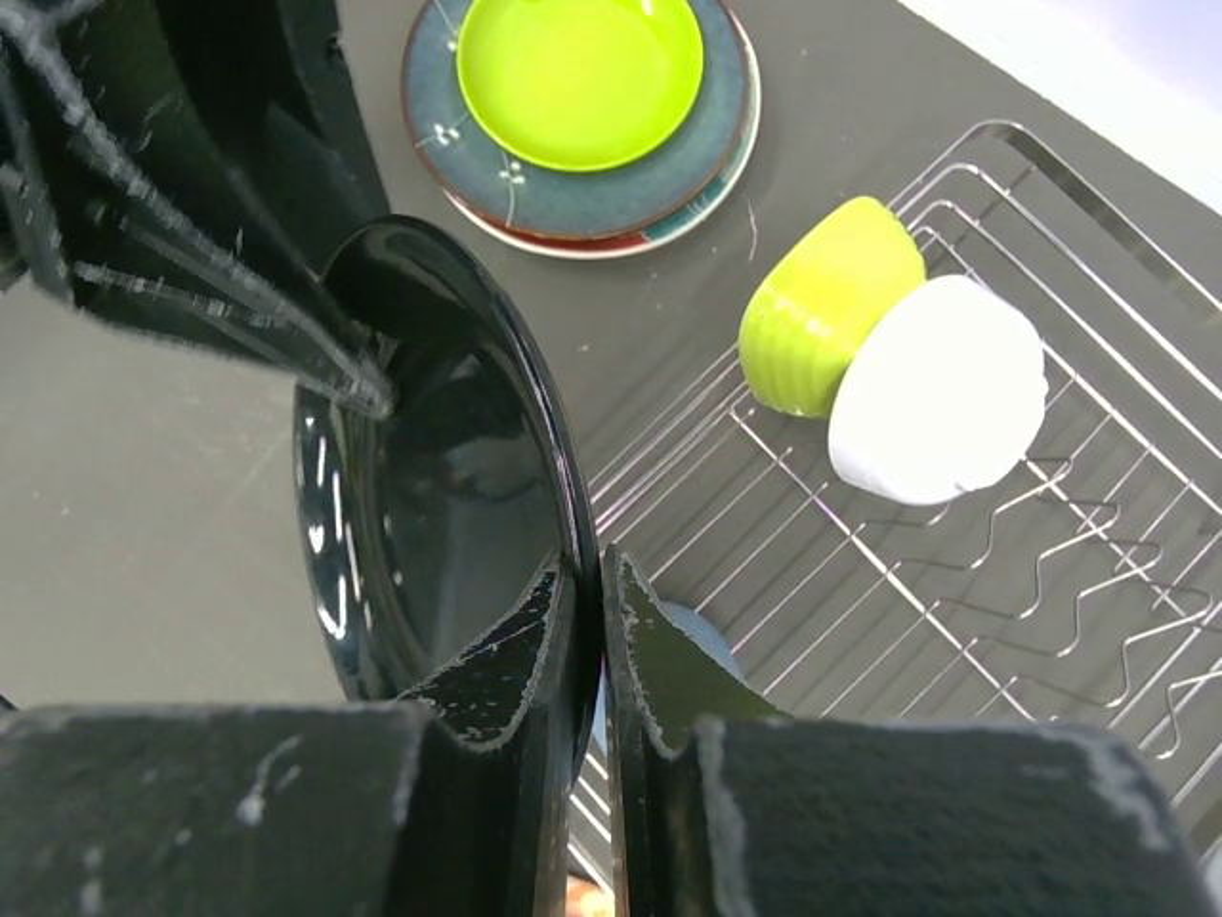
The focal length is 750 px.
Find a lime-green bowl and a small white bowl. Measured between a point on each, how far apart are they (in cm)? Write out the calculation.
Lime-green bowl: pixel (579, 85), depth: about 46.4 cm
Small white bowl: pixel (944, 390), depth: about 31.4 cm
Difference in the image plane: about 26.0 cm
Depth difference = 46.4 - 31.4 = 15.0 cm
Distance = sqrt(difference in the image plane^2 + depth difference^2) = sqrt(26.0^2 + 15.0^2) = 30.0 cm
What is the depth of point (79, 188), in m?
0.15
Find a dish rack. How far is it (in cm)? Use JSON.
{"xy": [1051, 597], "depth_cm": 44.6}
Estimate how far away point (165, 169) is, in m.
0.14
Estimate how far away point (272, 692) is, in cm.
43.6
